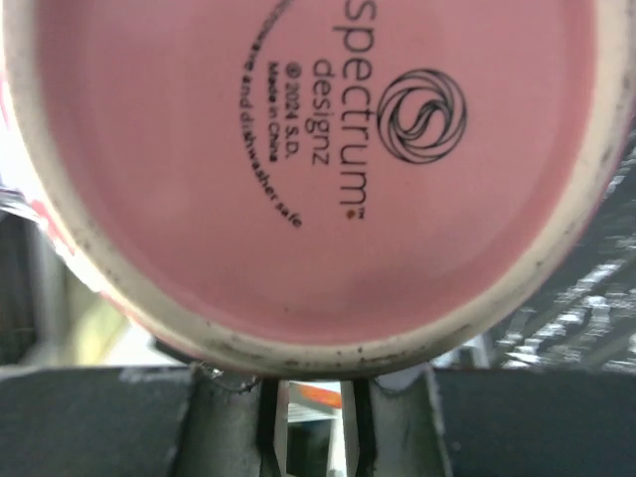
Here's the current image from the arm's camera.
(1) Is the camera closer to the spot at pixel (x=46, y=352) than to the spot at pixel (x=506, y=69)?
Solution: no
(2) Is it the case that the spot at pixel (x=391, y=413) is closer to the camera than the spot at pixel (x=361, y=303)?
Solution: yes
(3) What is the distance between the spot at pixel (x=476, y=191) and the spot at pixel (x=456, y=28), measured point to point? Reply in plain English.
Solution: The straight-line distance between the spot at pixel (x=476, y=191) and the spot at pixel (x=456, y=28) is 2.6 cm.
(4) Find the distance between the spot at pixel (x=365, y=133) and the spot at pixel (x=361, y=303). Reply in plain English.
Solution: As the crow flies, the spot at pixel (x=365, y=133) to the spot at pixel (x=361, y=303) is 2.9 cm.
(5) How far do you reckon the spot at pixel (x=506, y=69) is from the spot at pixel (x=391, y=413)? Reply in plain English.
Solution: Straight-line distance, the spot at pixel (x=506, y=69) to the spot at pixel (x=391, y=413): 5.7 cm.
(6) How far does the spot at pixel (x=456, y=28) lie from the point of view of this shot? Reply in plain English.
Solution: In this image, the depth of the spot at pixel (x=456, y=28) is roughly 6.2 cm.
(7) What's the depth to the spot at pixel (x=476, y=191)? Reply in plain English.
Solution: Measured from the camera, the spot at pixel (x=476, y=191) is 6.7 cm away.
